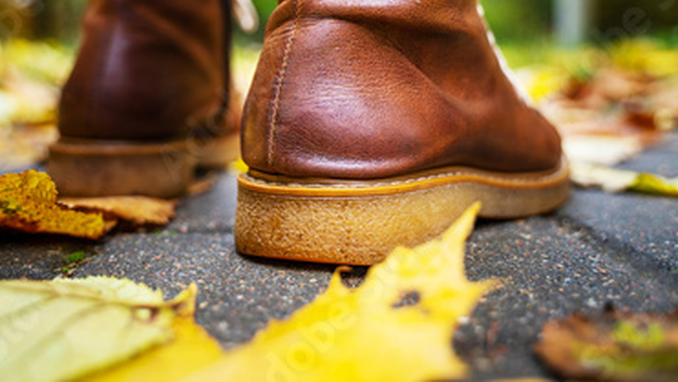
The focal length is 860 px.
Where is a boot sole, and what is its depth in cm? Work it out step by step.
Position in the image: (377, 211)
Endpoints: (234, 229), (567, 189)
Size in the image = √((567 - 234)² + (229 - 189)²) = 335 px
True size ≈ 12.7 cm
Depth = focal length · true size / size in the image = 860 · 12.7 / 335 = 32.6 cm
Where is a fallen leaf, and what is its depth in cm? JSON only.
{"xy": [24, 205], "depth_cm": 32.3}
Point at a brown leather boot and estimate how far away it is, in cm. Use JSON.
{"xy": [382, 64], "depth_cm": 33.9}
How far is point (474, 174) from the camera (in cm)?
36.8
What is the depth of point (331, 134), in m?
0.327
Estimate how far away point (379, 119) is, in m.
0.331
